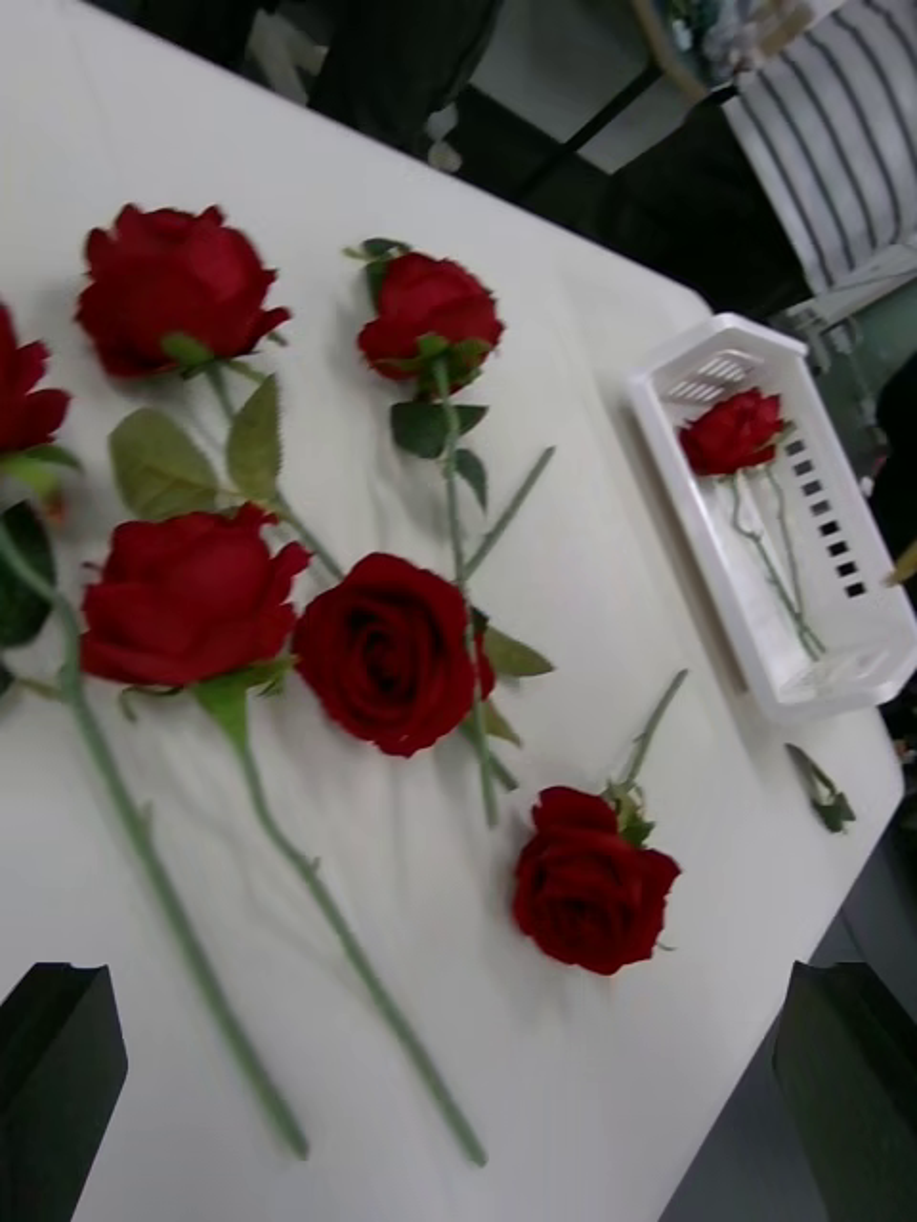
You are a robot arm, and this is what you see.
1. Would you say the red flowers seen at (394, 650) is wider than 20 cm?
no
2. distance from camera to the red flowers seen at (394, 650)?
33.7 cm from the camera.
